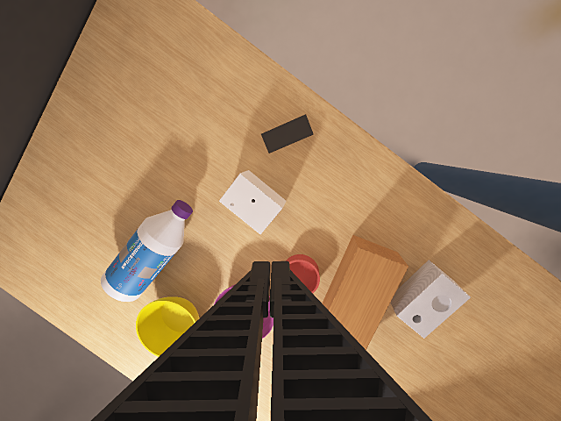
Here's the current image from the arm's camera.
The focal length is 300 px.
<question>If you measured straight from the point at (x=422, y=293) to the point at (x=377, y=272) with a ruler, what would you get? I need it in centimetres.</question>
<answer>7 cm</answer>
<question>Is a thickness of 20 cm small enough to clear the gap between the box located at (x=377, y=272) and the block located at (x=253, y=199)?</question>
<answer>no</answer>
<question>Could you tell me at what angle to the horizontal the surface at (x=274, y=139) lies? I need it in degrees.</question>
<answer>0°</answer>
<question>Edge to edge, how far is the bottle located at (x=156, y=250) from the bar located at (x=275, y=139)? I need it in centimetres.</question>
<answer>15 cm</answer>
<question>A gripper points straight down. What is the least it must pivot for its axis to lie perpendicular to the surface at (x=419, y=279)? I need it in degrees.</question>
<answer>90°</answer>
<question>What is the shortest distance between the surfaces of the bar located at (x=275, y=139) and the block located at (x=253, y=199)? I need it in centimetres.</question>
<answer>4 cm</answer>
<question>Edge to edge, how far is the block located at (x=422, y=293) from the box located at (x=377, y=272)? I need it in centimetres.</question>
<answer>2 cm</answer>
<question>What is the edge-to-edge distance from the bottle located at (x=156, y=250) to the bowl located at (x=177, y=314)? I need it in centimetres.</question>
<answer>2 cm</answer>
